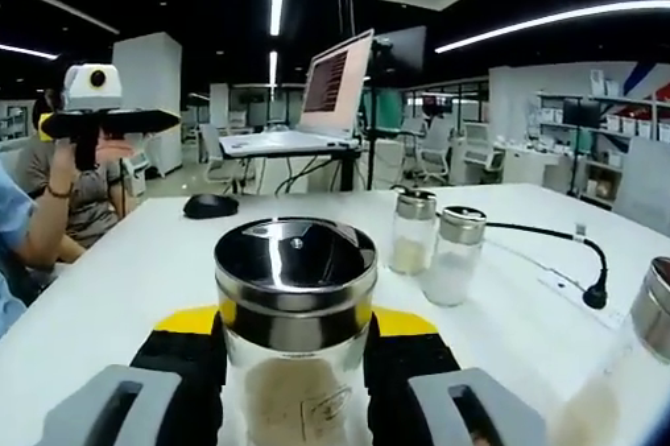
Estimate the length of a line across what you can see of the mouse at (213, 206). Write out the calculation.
Real size ≈ 9.9 cm
Edges: (183, 206), (238, 206)
Size in the image = 238 - 183 = 55 px
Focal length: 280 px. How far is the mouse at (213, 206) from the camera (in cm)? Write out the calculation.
Depth = focal length · real size / size in the image = 280 · 9.9 / 55 = 50.4 cm
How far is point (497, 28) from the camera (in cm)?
288.3
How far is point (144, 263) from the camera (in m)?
0.298
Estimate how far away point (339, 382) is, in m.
0.082
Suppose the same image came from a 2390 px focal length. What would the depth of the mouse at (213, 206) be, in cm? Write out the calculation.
Depth = focal length · real size / size in the image = 2390 · 9.9 / 55 = 430.2 cm
